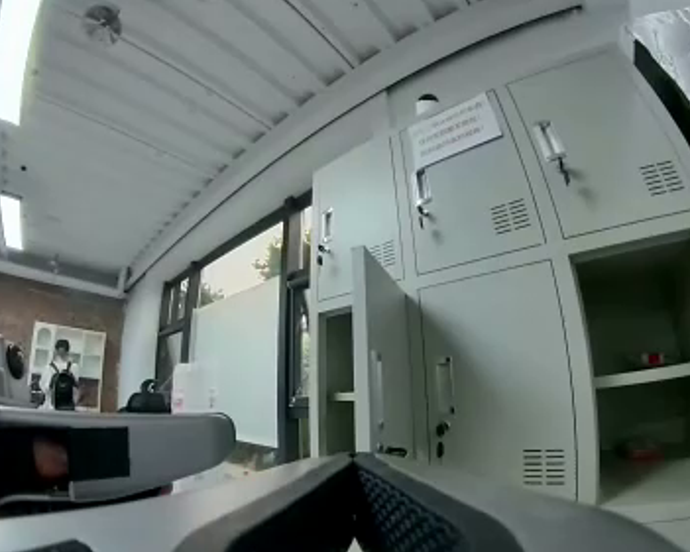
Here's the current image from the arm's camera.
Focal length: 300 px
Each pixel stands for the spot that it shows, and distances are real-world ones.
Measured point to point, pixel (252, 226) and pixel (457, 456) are 261 centimetres apart.
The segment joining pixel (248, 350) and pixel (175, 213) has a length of 180 centimetres.
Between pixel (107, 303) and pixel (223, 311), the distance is 285 centimetres.
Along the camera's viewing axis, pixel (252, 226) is 271 centimetres out.
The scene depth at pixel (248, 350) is 227 centimetres.
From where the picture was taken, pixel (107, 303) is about 396 centimetres away.
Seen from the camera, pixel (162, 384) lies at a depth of 344 centimetres.
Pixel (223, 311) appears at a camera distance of 272 centimetres.
